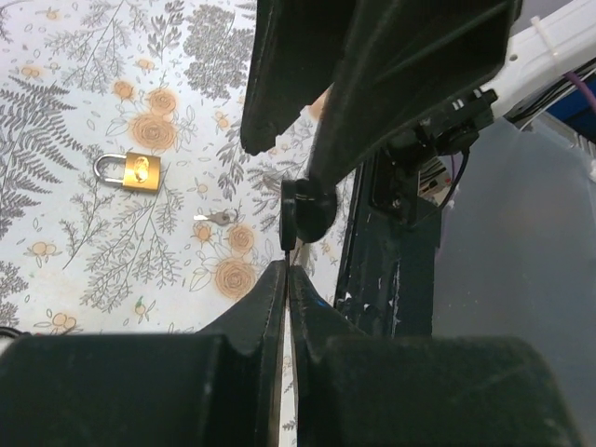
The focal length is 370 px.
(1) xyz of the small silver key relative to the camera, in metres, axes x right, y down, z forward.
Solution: -0.071, -0.009, 0.367
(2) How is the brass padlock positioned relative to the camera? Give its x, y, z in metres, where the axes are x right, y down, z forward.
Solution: -0.139, -0.055, 0.341
